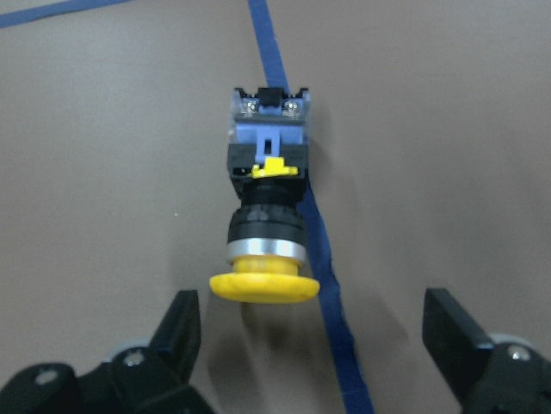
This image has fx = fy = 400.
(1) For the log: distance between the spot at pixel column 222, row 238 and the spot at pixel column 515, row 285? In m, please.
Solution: 0.130 m
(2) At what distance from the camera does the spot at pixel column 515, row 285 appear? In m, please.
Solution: 0.171 m
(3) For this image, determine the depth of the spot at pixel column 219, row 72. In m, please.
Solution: 0.225 m
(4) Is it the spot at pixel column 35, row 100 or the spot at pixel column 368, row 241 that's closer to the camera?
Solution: The spot at pixel column 368, row 241
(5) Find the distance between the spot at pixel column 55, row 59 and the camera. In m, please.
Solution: 0.231 m
